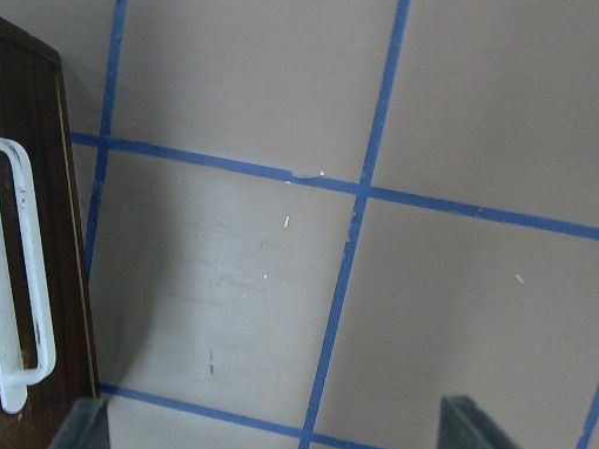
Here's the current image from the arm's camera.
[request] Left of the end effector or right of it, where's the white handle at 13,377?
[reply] The lateral correction needed for the white handle at 13,377 is to the left.
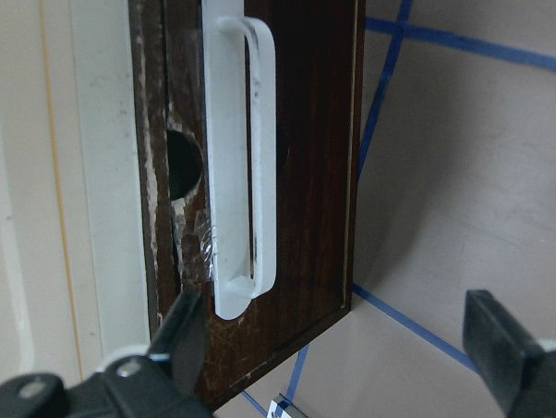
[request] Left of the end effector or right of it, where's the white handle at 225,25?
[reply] The lateral correction needed for the white handle at 225,25 is to the left.
